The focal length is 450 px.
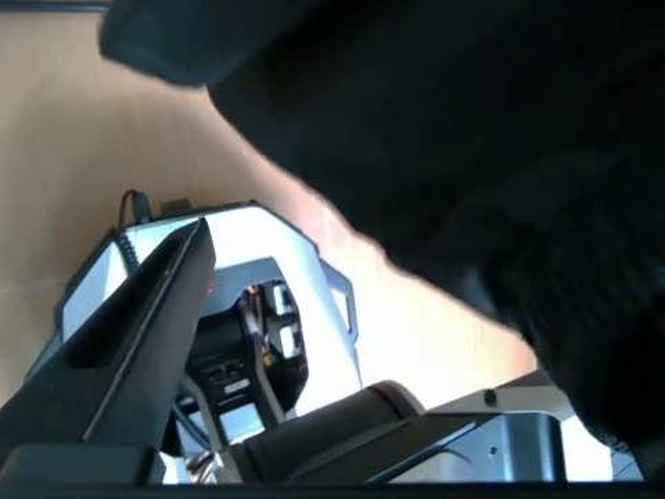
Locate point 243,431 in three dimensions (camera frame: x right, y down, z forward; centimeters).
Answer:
(-15.1, 31.1, 78.3)

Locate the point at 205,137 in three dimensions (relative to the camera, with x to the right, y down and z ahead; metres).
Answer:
(-0.275, -0.245, 1.006)

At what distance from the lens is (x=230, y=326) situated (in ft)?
2.943

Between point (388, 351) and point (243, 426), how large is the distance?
0.640 m

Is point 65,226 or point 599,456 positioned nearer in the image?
point 599,456

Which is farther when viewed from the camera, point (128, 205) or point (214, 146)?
point (214, 146)

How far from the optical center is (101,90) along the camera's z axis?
2.961 ft

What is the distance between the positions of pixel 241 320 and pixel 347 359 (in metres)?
0.237

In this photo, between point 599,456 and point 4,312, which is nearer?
point 599,456

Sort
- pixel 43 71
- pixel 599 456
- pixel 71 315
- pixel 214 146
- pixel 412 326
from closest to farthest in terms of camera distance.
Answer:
1. pixel 599 456
2. pixel 71 315
3. pixel 43 71
4. pixel 214 146
5. pixel 412 326

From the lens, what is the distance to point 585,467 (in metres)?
0.345

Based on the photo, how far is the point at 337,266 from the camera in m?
1.216

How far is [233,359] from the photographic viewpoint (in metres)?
0.883

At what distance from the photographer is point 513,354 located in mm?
1601

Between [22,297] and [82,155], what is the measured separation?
0.300 meters

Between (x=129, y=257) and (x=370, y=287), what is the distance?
69.5 centimetres

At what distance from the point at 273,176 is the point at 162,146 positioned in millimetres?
254

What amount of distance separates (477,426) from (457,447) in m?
0.022

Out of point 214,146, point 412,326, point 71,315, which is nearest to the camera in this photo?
point 71,315

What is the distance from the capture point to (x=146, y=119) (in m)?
0.947

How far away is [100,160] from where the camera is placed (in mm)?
925

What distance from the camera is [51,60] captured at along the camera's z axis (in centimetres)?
85.9

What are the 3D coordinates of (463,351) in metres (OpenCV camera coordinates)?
(0.432, 0.333, 1.483)
